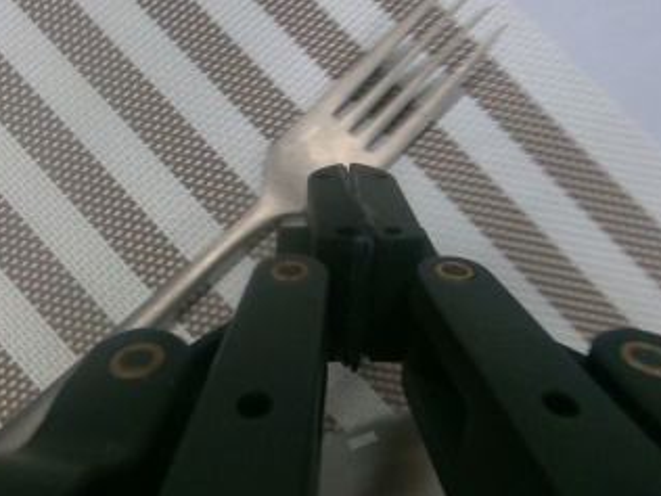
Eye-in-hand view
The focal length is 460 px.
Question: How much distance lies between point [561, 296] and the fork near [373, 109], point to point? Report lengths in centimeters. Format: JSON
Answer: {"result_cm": 6.5}

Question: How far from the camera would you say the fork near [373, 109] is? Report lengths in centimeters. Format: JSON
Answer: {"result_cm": 11.4}

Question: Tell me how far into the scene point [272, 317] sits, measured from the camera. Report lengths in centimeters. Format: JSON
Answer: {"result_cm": 6.8}

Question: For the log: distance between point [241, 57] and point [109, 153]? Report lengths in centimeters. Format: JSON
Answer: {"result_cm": 4.0}

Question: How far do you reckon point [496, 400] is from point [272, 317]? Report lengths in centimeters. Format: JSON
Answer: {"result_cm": 3.2}

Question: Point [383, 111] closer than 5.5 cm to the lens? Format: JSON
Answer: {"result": false}

